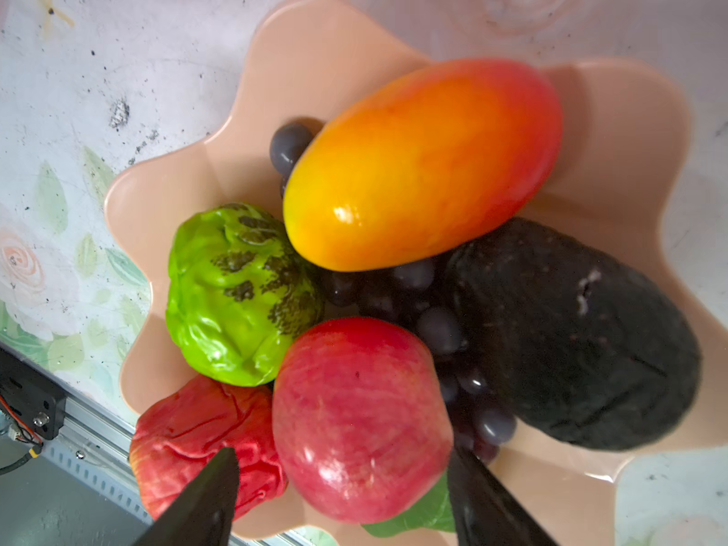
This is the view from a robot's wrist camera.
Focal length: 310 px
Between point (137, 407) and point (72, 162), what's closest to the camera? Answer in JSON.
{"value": "point (137, 407)"}

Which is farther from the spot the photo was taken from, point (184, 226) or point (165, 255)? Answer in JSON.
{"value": "point (165, 255)"}

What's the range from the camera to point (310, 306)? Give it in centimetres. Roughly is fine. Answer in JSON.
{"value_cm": 12}

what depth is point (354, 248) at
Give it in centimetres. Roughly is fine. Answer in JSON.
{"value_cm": 9}

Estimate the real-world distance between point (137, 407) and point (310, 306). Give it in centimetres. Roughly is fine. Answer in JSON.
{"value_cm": 12}

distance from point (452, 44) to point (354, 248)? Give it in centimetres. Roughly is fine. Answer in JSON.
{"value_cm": 11}

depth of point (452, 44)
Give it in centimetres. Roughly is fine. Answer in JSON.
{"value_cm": 14}

